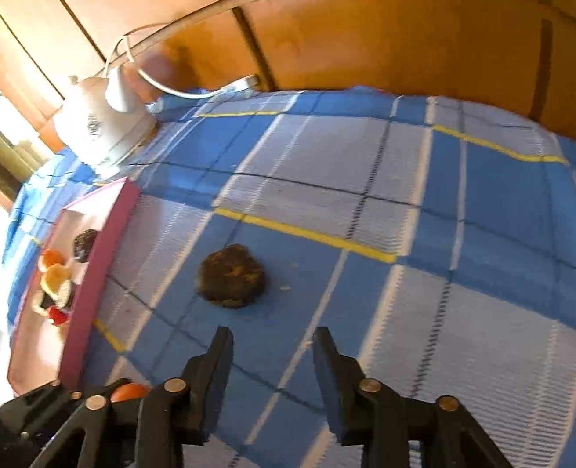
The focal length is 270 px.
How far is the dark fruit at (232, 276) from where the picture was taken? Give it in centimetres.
Approx. 17.1 centimetres.
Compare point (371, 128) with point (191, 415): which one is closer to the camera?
Point (191, 415).
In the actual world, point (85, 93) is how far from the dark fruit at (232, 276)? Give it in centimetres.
Approx. 39.8 centimetres.
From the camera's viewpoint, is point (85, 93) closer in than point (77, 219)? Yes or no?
Yes.
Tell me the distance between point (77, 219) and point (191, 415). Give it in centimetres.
Approx. 43.5 centimetres.
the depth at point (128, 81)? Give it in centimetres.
Approx. 31.5 centimetres.
